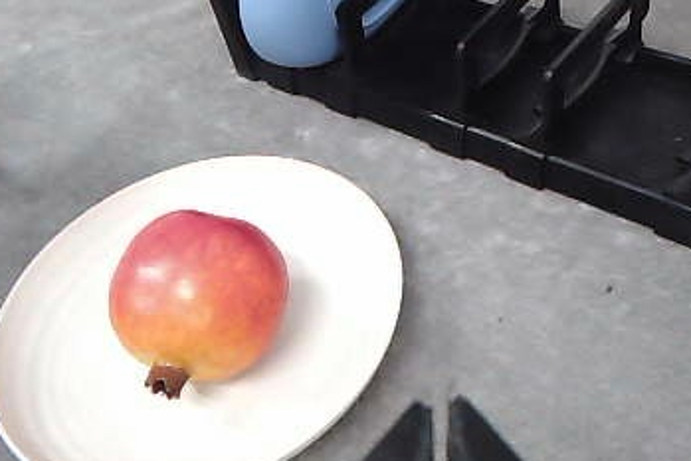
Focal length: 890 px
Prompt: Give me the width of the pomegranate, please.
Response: About 7.8 cm

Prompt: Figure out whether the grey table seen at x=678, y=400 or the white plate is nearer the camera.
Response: The grey table

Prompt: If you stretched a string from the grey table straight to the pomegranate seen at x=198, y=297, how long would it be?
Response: About 21.0 cm

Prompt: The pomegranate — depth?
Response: About 37.7 cm

